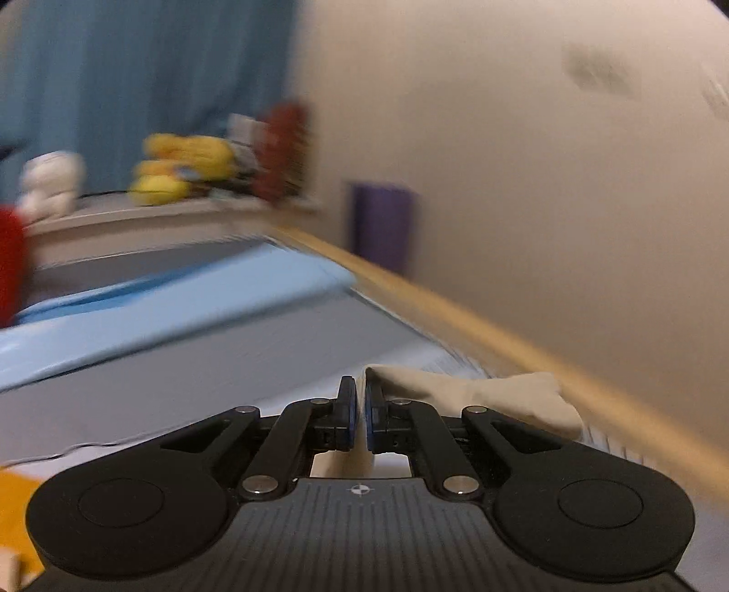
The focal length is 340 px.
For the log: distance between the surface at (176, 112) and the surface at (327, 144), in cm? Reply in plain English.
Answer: distance from the surface at (176, 112) to the surface at (327, 144) is roughly 88.9 cm
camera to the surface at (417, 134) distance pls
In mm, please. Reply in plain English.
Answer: The z-distance from the camera to the surface at (417, 134) is 1046 mm.
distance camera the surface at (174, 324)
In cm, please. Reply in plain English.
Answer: The surface at (174, 324) has a depth from the camera of 51.1 cm.
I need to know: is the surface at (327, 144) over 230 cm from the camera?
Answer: no
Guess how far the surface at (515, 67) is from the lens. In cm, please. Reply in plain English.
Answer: The camera sees the surface at (515, 67) at a depth of 73.8 cm.
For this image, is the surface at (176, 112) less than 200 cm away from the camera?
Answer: yes
